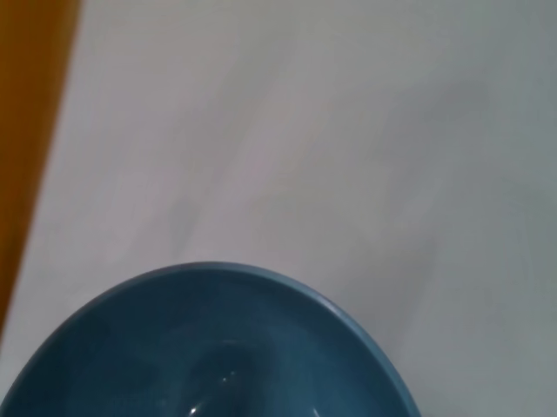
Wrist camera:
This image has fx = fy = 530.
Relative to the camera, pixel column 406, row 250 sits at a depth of 0.298 m.
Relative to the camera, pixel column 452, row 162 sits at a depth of 0.318 m.
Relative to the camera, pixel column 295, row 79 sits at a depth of 0.390 m.
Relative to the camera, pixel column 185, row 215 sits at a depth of 0.364 m.
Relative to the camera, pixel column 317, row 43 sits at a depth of 0.400 m.
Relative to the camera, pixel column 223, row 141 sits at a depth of 0.385 m.
